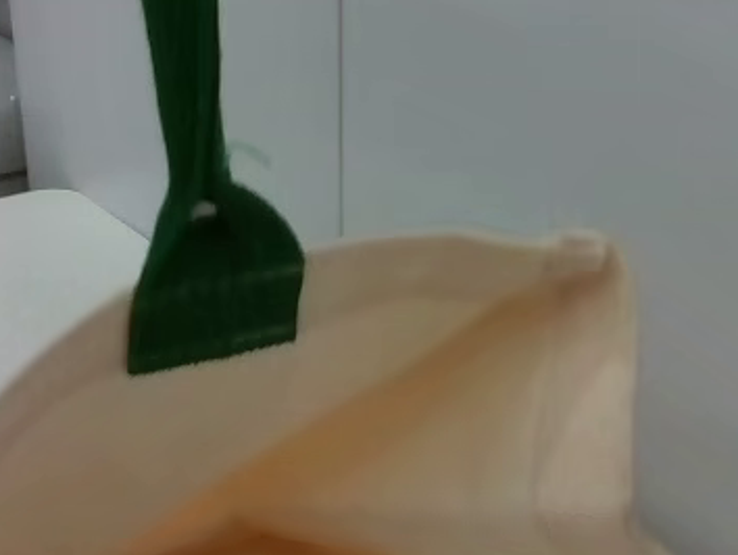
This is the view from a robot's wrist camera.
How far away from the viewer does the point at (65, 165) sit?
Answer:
85.5 cm.
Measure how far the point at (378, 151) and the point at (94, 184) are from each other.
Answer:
33.4 cm.
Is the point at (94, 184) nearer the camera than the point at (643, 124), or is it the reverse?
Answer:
The point at (643, 124).
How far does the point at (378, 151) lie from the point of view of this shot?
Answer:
53.8 cm.
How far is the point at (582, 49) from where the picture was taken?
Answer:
42.6 cm.
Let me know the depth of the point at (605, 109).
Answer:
42.3 cm.
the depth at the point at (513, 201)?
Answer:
47.1 cm.
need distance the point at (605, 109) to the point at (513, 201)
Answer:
6.1 cm.
